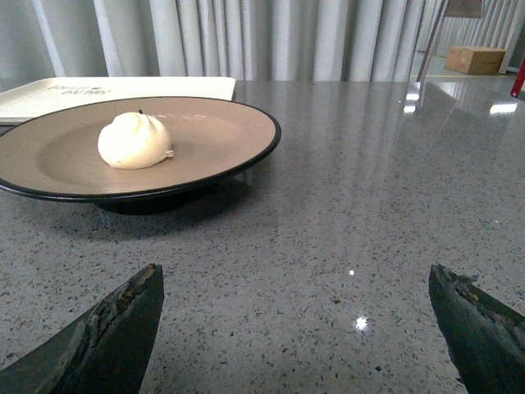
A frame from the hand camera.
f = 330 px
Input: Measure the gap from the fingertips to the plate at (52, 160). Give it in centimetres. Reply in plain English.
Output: The plate at (52, 160) is located 25.0 cm from the end effector's fingertips.
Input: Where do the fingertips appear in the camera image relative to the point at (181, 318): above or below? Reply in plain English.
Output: In the camera image, the fingertips are above the point at (181, 318).
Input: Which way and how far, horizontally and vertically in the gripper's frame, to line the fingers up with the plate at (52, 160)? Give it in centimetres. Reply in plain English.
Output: The sideways and vertical offset from the gripper's axis to the plate at (52, 160) is 18.0 cm left and 3.4 cm down.
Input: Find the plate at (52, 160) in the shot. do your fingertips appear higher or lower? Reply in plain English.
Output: The fingertips are lower in the shot.
